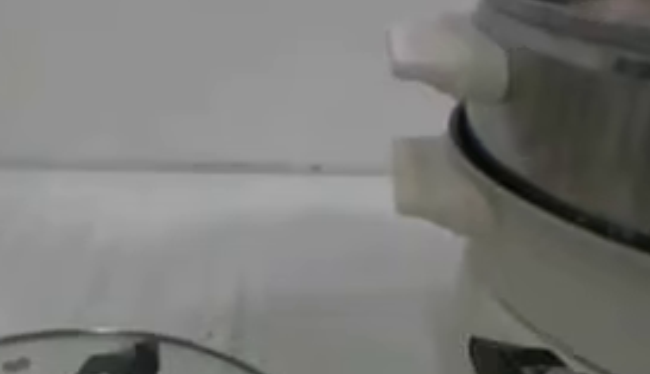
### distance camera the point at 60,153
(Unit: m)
0.697 meters

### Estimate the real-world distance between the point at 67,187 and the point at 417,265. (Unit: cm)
30.8 centimeters

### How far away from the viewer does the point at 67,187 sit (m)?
0.660 meters

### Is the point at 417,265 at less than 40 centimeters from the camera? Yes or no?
no

